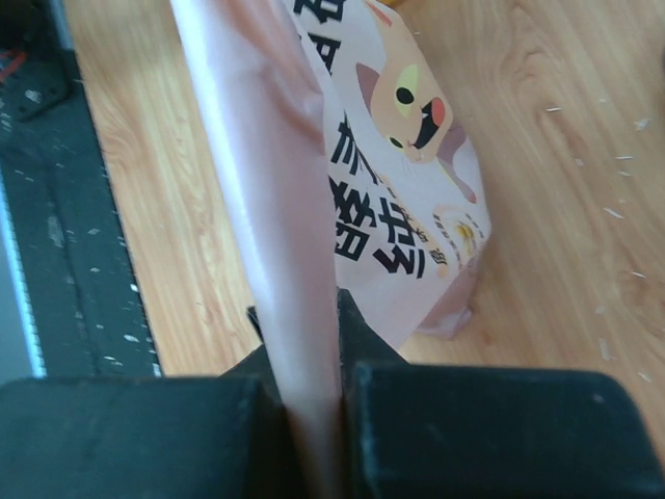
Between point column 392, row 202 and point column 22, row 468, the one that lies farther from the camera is point column 392, row 202.
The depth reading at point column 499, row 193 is 324 mm.
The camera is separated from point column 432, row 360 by 325 mm.
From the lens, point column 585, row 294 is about 303 mm away.
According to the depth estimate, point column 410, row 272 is 187 mm from the camera.
